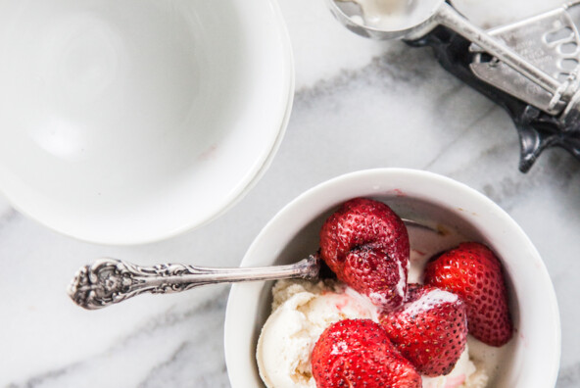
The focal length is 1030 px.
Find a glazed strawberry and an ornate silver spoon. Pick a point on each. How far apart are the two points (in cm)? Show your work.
Glazed strawberry: at (368, 250), depth: about 38.8 cm
Ornate silver spoon: at (172, 278), depth: about 37.7 cm
Offset in the image plane: about 7.3 cm
Depth offset = 38.8 - 37.7 = 1.1 cm
Total distance = sqrt(offset in the image plane^2 + depth offset^2) = sqrt(7.3^2 + 1.1^2) = 7.4 cm
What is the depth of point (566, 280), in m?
0.435
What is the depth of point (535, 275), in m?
0.388
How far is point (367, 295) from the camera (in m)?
0.390
